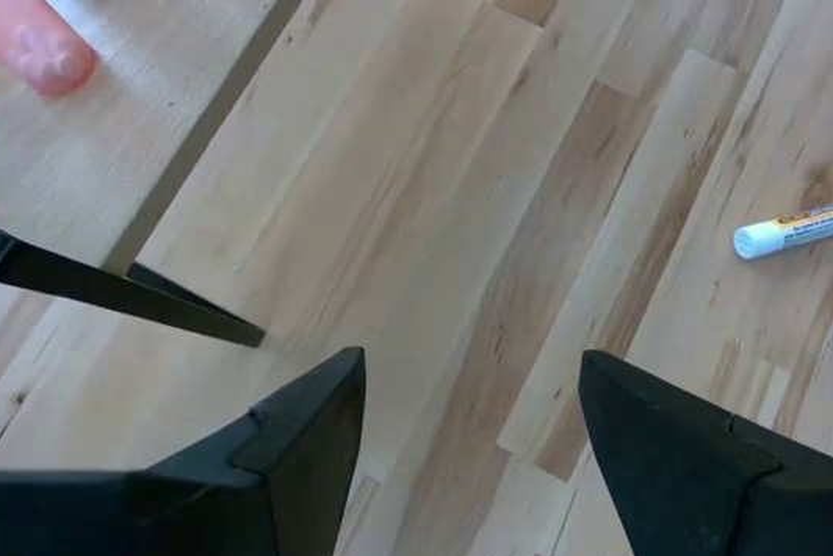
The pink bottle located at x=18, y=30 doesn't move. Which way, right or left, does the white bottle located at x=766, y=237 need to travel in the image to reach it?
Left
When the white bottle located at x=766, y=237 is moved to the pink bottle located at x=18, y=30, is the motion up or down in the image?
Up
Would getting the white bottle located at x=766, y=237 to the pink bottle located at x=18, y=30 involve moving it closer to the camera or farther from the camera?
Closer
